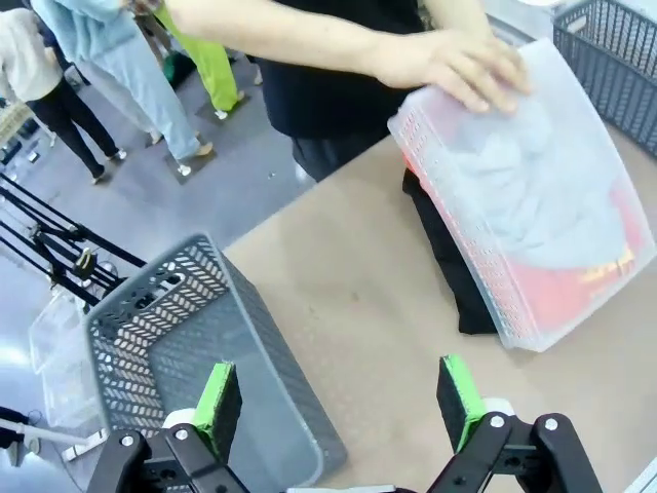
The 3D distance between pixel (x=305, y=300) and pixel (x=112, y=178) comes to 256.2 centimeters.
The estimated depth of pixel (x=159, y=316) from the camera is 47.7 centimeters.
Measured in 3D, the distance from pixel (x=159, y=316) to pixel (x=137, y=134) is 267.6 centimeters.
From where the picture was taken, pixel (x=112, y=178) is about 241.1 centimeters away.
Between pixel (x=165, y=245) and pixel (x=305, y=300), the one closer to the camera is pixel (x=305, y=300).
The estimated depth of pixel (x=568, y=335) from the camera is 35.6 centimeters.
